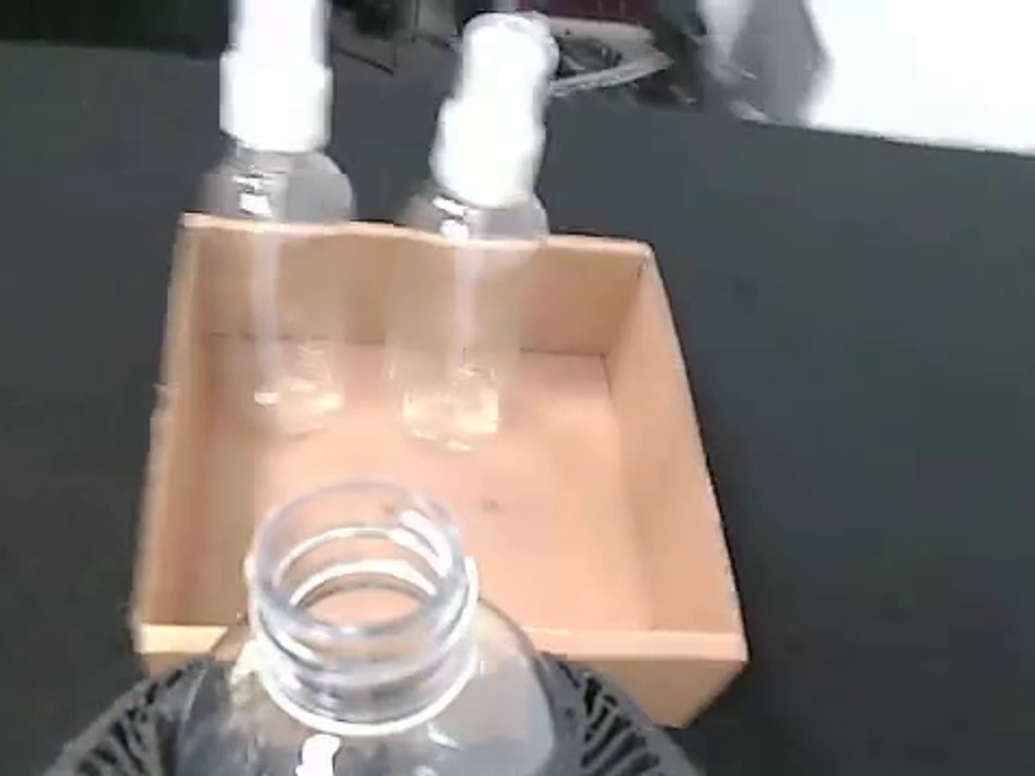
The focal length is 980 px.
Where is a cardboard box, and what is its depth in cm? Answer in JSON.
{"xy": [585, 509], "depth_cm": 32.2}
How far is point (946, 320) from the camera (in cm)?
36.6
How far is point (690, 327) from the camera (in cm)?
35.9
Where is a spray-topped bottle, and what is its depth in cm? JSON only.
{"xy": [468, 348], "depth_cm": 32.4}
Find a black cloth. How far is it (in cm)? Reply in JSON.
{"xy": [899, 314], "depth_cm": 36.6}
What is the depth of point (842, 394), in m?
0.348
